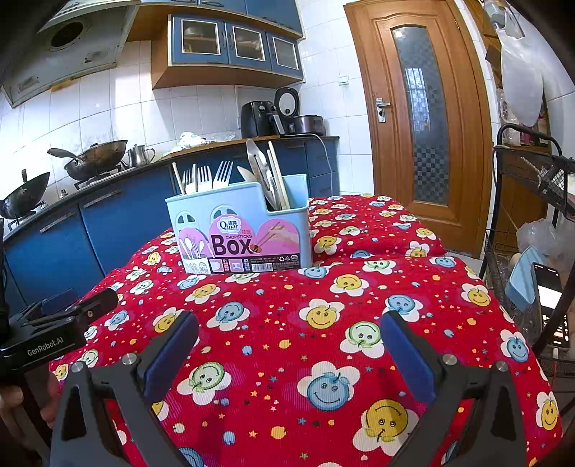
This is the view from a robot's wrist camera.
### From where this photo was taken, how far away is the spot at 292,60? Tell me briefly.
The distance from the camera to the spot at 292,60 is 48.2 in.

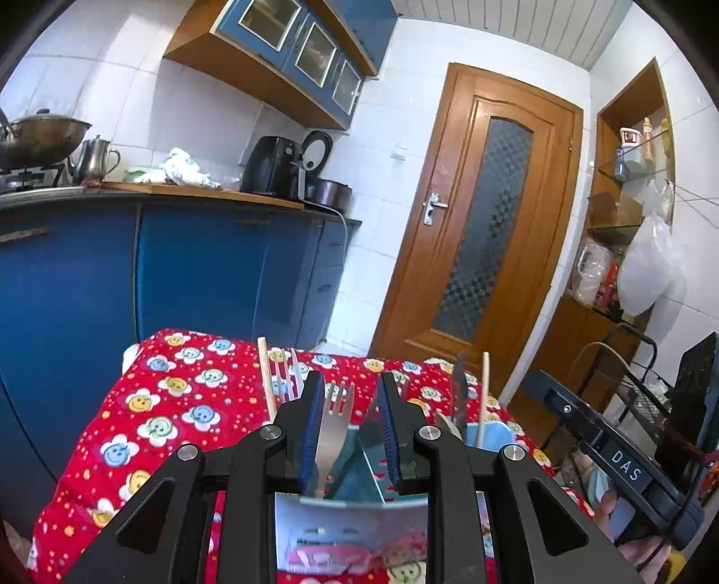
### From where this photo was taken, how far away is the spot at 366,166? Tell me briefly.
The distance from the camera to the spot at 366,166 is 56.4 in.

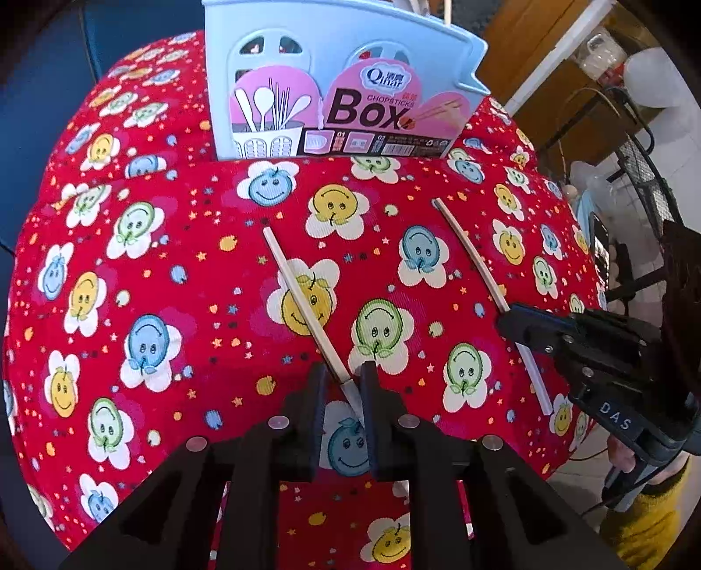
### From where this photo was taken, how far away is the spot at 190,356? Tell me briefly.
The distance from the camera to the spot at 190,356 is 4.4 in.

